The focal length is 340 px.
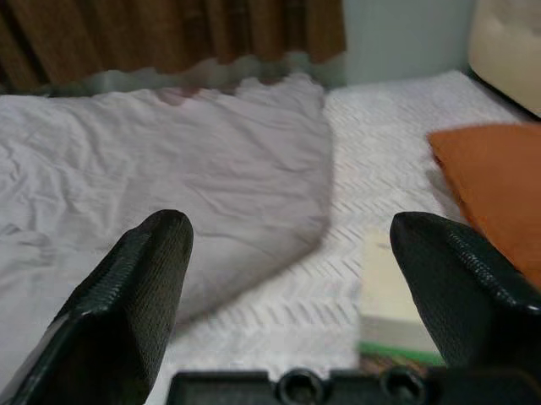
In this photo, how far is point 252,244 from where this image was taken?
17.03 inches

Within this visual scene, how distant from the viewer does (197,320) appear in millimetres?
400

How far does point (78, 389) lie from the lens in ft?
0.177

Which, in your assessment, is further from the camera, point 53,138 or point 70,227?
point 53,138

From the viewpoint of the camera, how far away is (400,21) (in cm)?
92.2

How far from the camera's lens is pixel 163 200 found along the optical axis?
609mm

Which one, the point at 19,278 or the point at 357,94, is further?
the point at 357,94

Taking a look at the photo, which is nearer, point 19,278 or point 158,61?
point 19,278

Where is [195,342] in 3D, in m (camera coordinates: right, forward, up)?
(-0.084, 0.383, -0.161)

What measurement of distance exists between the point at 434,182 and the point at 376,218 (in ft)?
0.456

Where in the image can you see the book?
(393, 295)

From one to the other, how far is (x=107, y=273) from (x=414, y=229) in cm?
7.3

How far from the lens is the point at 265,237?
442 mm

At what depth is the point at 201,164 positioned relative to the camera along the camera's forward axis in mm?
703

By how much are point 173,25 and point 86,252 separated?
0.670 metres

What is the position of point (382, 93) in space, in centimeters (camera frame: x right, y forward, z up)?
(30.2, 91.8, 28.7)

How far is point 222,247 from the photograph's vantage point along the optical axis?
0.426 meters

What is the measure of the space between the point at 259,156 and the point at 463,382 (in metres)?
0.658
